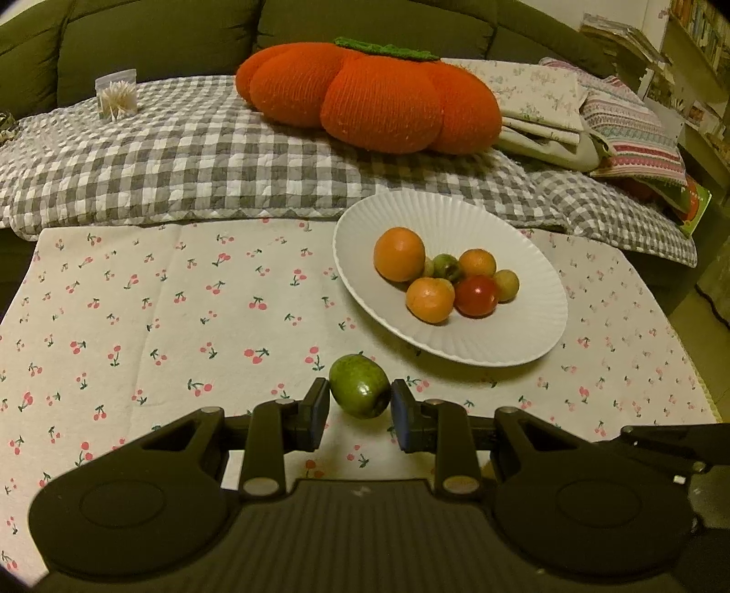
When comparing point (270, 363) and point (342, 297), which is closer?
point (270, 363)

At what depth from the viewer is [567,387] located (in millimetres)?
244

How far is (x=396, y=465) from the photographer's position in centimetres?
18.7

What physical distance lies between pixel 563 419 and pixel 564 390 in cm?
3.0

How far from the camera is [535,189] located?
423mm

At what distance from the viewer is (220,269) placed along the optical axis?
27.5 cm

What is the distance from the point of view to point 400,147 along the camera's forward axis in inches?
12.84

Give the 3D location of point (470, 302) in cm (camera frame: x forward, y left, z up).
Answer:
(26.2, -8.8, 0.3)

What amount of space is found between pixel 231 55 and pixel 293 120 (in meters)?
0.500

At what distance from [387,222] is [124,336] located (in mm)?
247

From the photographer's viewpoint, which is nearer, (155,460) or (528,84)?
(155,460)

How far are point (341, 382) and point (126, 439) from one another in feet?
0.487

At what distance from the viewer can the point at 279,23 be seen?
0.569 metres

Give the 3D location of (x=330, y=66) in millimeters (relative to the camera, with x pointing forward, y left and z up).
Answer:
(292, 31, 251)

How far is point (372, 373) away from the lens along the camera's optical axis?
14.7cm

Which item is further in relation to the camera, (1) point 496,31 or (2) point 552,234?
(1) point 496,31

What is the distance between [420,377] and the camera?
0.235m

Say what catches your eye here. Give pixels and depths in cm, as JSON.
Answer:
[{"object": "orange pumpkin cushion", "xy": [370, 98], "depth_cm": 28.5}, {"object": "green fruit", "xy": [359, 386], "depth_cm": 14.2}, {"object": "red tomato", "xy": [475, 296], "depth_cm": 26.0}, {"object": "white ribbed plate", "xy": [524, 292], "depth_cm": 28.6}, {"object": "grey checked quilt", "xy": [182, 150], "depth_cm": 29.5}]
